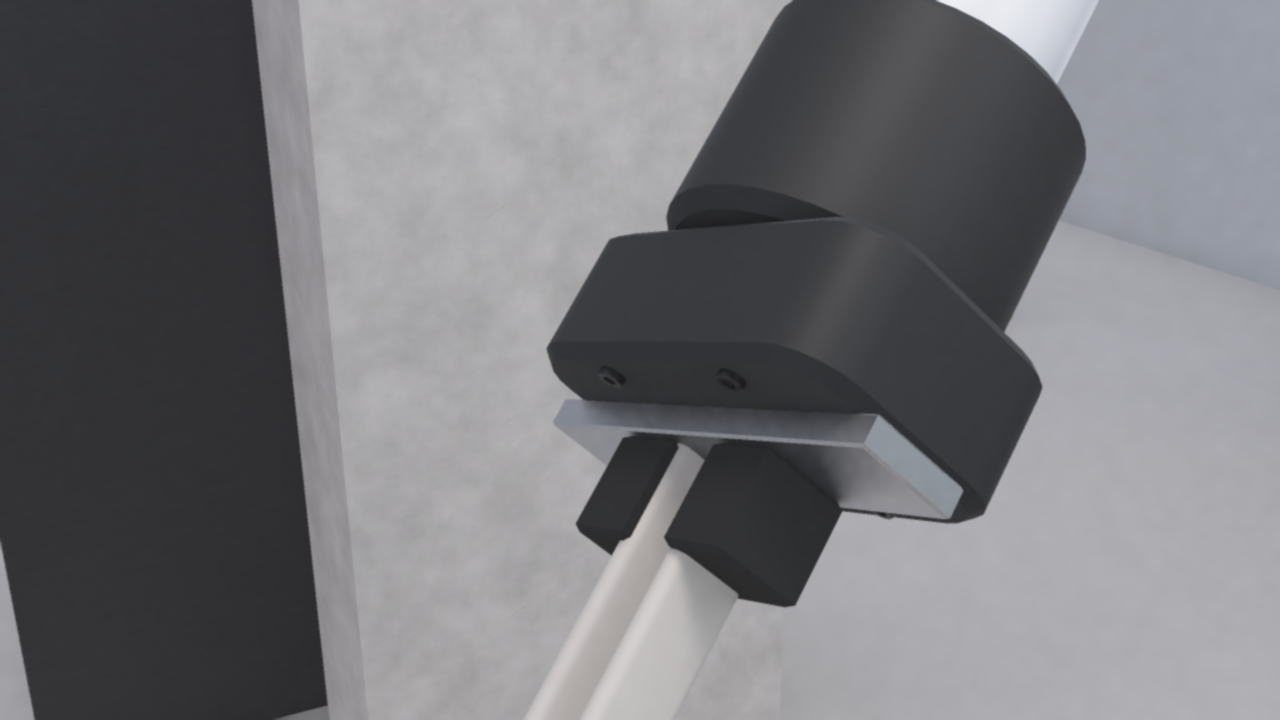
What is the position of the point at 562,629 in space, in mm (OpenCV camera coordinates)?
(-78, 272, 1878)

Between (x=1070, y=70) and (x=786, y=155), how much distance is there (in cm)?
333.4

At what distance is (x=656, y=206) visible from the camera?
1726 mm

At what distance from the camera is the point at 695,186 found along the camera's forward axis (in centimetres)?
31.9

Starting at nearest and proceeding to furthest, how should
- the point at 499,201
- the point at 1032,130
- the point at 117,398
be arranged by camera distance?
1. the point at 1032,130
2. the point at 499,201
3. the point at 117,398

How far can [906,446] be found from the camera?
0.930ft

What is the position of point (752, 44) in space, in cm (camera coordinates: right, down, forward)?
(10.3, -28.8, 169.9)

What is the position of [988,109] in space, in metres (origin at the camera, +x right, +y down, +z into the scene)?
(0.058, -0.042, 0.311)

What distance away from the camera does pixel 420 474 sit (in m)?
1.738

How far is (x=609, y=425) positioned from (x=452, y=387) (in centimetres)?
139.0

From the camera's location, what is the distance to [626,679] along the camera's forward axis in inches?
11.64

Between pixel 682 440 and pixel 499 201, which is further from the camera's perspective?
pixel 499 201

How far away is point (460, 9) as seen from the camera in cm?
157.2

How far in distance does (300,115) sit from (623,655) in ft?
4.424

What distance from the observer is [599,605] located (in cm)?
31.0

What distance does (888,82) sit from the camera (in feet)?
1.018

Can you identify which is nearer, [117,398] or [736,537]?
[736,537]

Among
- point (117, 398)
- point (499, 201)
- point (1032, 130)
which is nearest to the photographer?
point (1032, 130)

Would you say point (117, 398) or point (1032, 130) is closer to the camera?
point (1032, 130)

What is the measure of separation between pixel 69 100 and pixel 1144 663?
1423mm

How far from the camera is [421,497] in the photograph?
1.748m

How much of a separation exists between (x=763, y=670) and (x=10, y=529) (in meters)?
0.821

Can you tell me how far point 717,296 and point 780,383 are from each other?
21 millimetres
